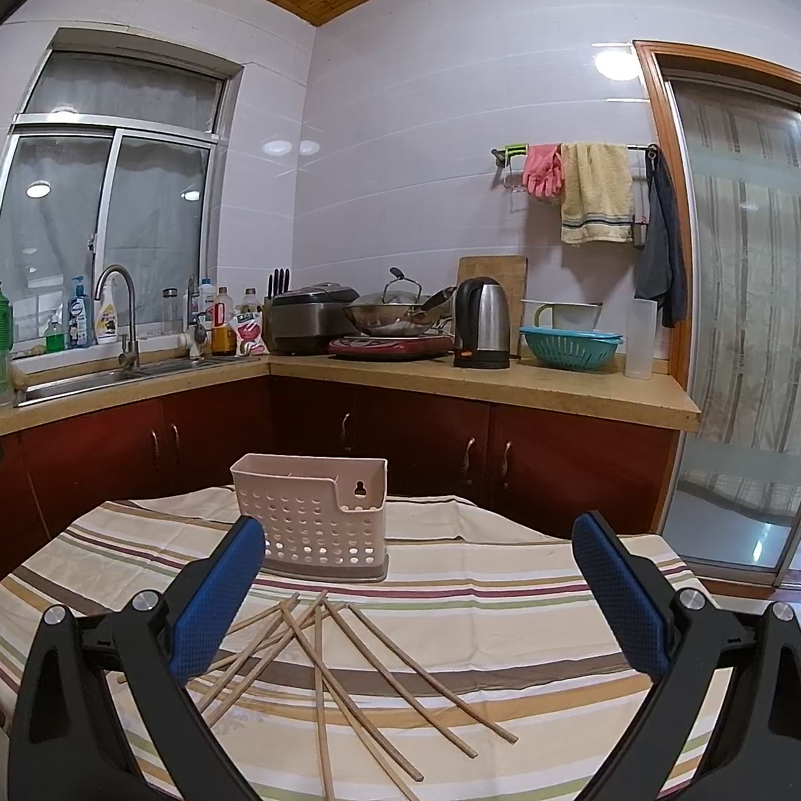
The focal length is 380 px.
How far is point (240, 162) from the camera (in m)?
1.364
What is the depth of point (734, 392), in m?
1.075
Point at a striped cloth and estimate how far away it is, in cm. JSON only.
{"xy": [488, 601], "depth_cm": 40.1}
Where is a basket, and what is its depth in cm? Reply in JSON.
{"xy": [320, 508], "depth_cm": 41.2}
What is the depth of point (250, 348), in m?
1.274
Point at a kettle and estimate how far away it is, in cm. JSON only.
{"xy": [482, 304], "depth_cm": 88.5}
